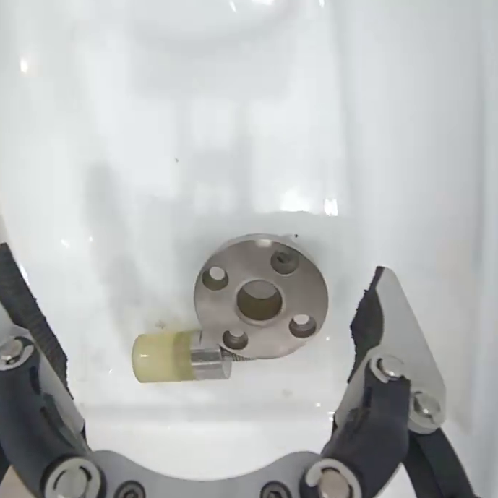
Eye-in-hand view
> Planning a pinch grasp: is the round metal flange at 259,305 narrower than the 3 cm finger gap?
No.
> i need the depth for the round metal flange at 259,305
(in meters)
In this image, the depth of the round metal flange at 259,305 is roughly 0.149 m.
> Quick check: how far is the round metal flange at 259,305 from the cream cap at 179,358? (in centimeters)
The real-world distance between the round metal flange at 259,305 and the cream cap at 179,358 is approximately 5.1 cm.
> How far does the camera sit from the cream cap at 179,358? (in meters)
Measured from the camera, the cream cap at 179,358 is 0.170 m away.
